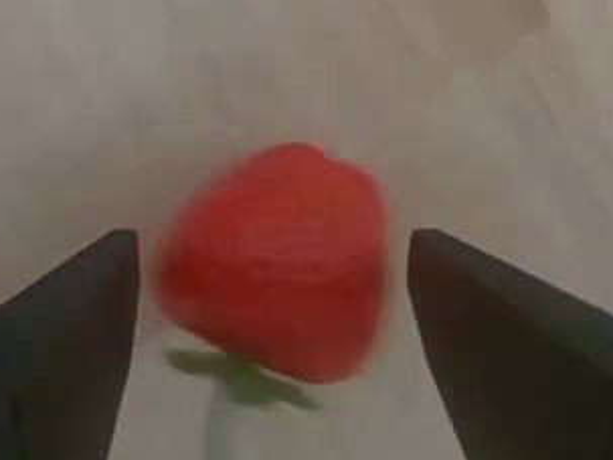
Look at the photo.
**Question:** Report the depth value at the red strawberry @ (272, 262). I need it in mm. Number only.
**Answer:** 107

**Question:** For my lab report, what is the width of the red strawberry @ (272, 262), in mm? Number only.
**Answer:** 39

